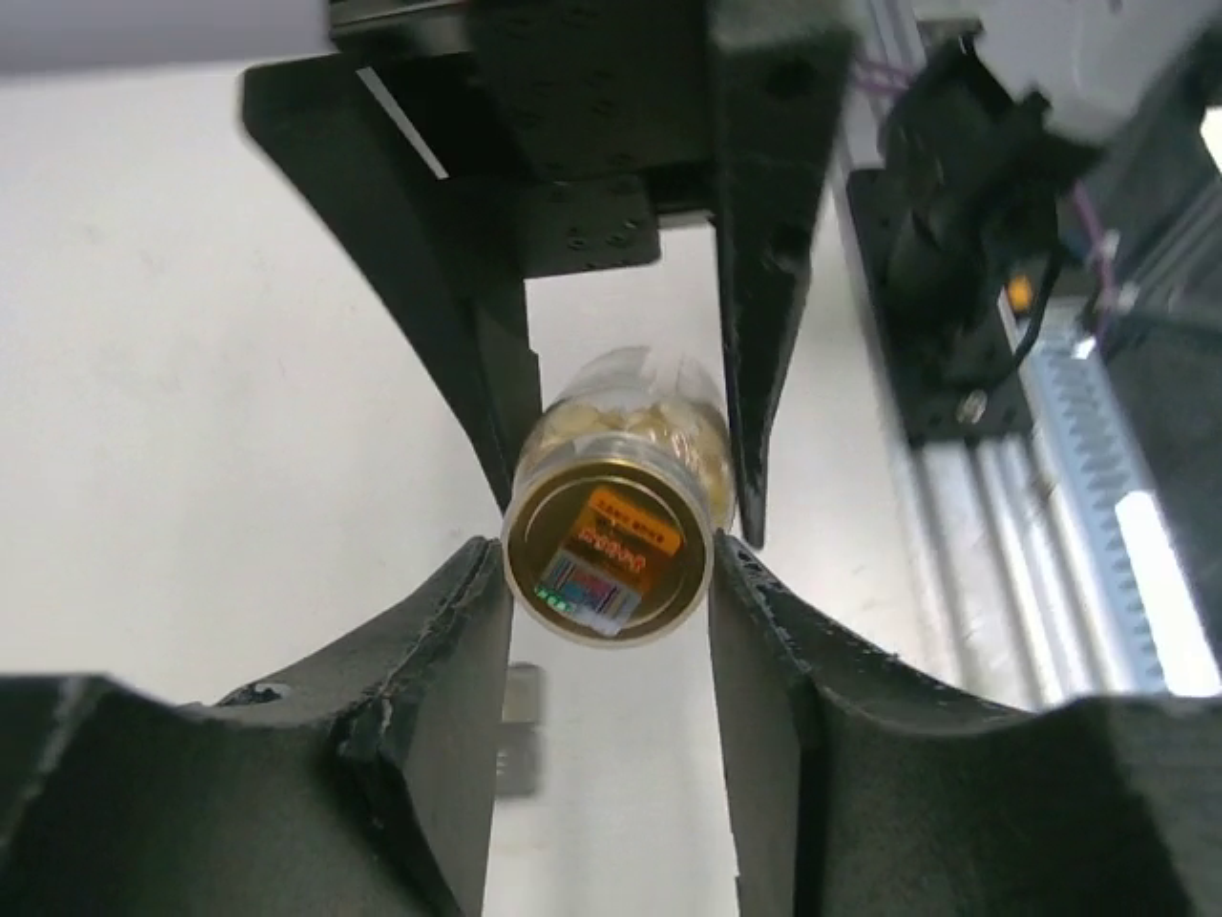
So how far is the pill bottle seen at [625, 472] from the lid seen at [608, 543]?
Answer:
The distance separating the pill bottle seen at [625, 472] and the lid seen at [608, 543] is roughly 0.5 in.
What's the minimum gripper opening that fits around the lid?
Answer:
The real width of the lid is roughly 1.5 in.
the depth at the lid?
Answer:
The distance between the lens and the lid is 5.3 in.
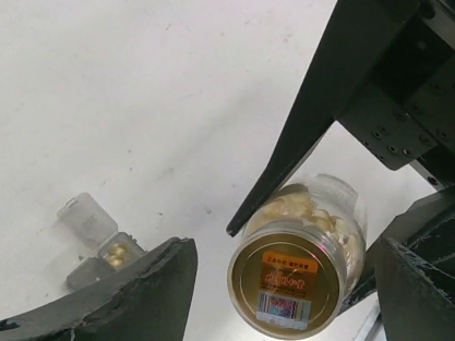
So how far is the pill bottle seen at [296, 266] from the lid seen at [286, 290]?
Answer:
The distance separating the pill bottle seen at [296, 266] and the lid seen at [286, 290] is roughly 0.4 in.
the depth at the pill bottle?
Answer:
The distance between the lens and the pill bottle is 5.5 in.
